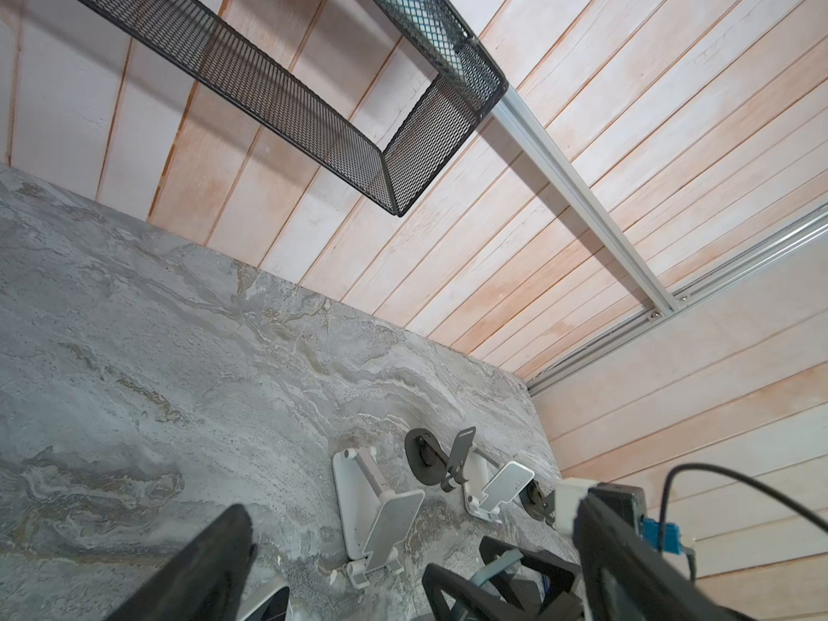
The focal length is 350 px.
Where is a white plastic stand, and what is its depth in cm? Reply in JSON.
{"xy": [379, 514], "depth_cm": 35.8}
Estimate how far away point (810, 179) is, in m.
0.616
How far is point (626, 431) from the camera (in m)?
0.805
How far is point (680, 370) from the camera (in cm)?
75.9
